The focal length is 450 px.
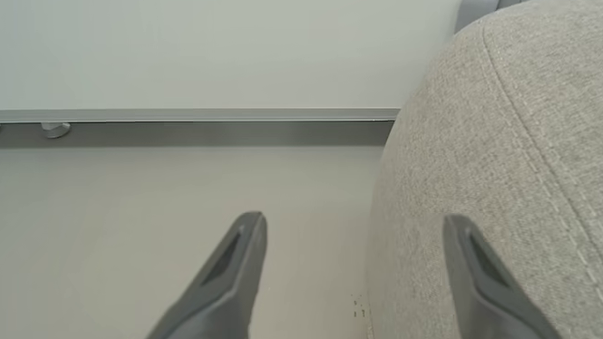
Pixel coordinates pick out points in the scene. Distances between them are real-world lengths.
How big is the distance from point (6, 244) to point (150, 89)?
0.843 feet

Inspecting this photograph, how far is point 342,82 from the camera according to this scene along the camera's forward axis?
1.879 ft

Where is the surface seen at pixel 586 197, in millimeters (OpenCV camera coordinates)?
(93, 9, 139)

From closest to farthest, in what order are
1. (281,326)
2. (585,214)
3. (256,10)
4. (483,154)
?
1. (585,214)
2. (483,154)
3. (281,326)
4. (256,10)

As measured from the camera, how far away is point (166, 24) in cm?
54.6

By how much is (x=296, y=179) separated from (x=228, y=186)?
0.304ft

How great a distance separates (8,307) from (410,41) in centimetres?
53.4

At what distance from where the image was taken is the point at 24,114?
633mm

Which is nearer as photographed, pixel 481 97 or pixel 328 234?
pixel 481 97

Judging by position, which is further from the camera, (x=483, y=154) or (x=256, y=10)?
(x=256, y=10)

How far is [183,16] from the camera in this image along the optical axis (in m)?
0.539

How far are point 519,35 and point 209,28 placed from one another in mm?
398

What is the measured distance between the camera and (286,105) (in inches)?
23.56

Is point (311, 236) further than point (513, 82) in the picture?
Yes

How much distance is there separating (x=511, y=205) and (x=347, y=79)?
1.405 ft

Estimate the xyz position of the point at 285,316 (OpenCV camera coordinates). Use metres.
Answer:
(-0.017, 0.152, 0.452)

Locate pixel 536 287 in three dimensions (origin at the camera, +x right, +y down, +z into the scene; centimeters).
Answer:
(7.4, 3.7, 13.3)

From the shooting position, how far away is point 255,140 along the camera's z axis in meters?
0.699

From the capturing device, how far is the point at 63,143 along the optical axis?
718mm

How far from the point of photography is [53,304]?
19.09 inches

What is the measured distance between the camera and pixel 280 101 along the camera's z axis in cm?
59.6

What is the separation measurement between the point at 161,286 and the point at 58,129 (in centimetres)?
36.7

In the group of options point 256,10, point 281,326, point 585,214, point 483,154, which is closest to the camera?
point 585,214
